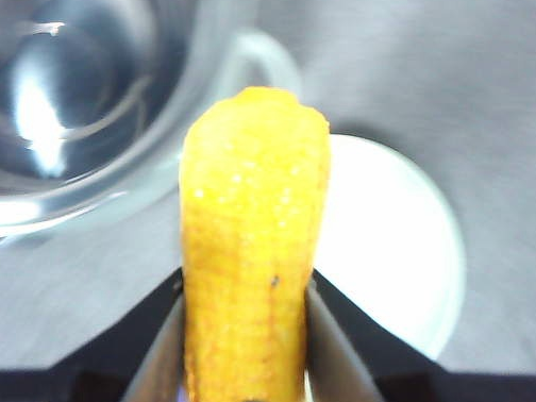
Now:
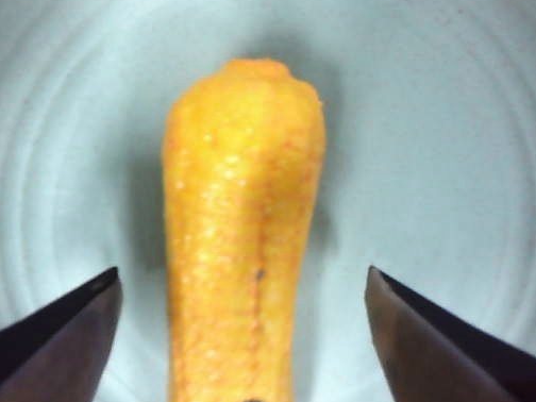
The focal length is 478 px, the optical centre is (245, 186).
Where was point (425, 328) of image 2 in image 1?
on the gripper
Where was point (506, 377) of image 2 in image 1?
on the gripper
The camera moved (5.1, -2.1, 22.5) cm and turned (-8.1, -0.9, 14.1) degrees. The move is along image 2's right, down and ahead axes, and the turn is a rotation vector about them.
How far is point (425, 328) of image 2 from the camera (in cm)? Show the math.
Same point in image 1: it moves with the camera, so can't triangulate
Estimated depth ≈ 9.7 cm
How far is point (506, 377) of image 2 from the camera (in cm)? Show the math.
Same point in image 1: it moves with the camera, so can't triangulate
Estimated depth ≈ 7.9 cm
